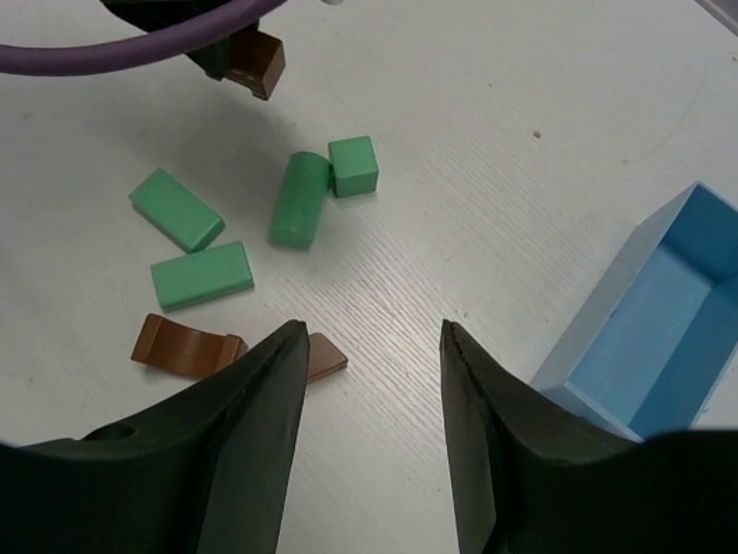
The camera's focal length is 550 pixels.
Find the real distance, not the image one, between the spot at x=208, y=114 and the blue box @ x=678, y=310. (Unit: inches)

14.7 in.

Find the real distance, not the image one, between the small brown block @ x=324, y=355 and the spot at x=333, y=218. (Unit: inches)

4.2 in.

Find the real distance, not the image one, between the spot at x=96, y=138 and the spot at x=443, y=99. (Unit: inches)

10.2 in.

Find the real distance, not the image one, between the spot at x=371, y=355 and the spot at x=523, y=273. (Unit: inches)

4.9 in.

Does the blue box @ x=678, y=310 appear closer to the camera than the small brown block @ x=324, y=355 in this picture?

Nope.

Compared to the spot at x=208, y=114, how much farther from the lens is the spot at x=702, y=6 (inches)?

2.7 in.

Is the distance from the camera to the spot at x=443, y=99 smaller than the distance from the camera to the spot at x=371, y=355?

Nope.

